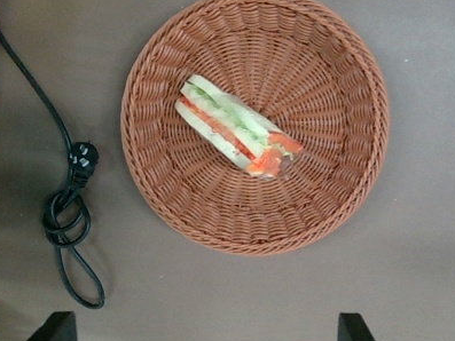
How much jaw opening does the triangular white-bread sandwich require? It's about 2.0 in across.
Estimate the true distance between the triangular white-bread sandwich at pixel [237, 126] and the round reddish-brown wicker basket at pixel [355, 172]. Looks like 6.3 in.
